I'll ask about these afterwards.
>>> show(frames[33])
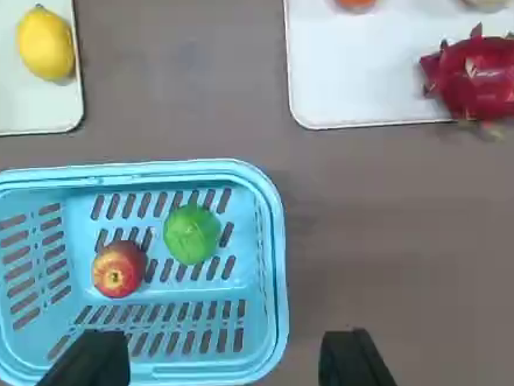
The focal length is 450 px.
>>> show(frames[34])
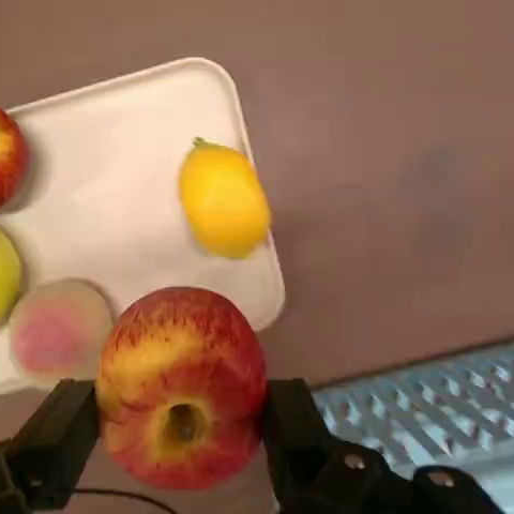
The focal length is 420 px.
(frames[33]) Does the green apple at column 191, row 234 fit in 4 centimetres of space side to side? no
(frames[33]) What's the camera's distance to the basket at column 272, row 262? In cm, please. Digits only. 44.6
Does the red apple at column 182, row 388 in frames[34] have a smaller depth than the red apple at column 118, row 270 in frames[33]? yes
